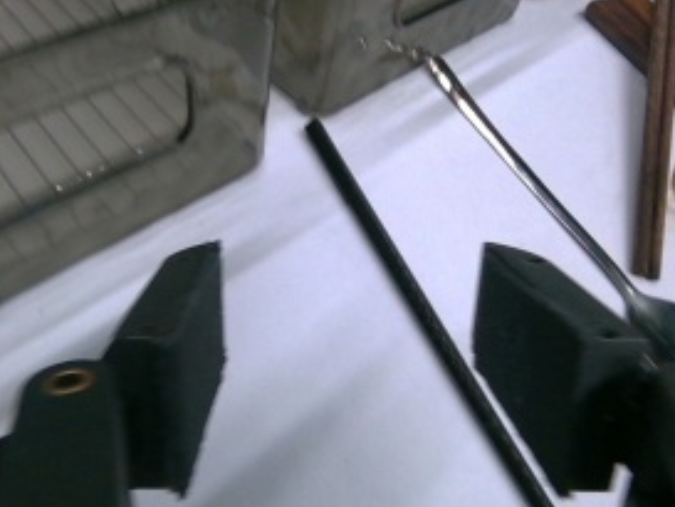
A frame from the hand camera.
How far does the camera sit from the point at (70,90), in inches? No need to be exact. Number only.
5
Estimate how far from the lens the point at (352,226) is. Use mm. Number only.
195
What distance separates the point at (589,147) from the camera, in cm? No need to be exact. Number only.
24
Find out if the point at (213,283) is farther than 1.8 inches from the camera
yes
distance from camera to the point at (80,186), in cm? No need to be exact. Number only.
14
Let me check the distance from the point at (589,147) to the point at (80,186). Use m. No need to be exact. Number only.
0.21
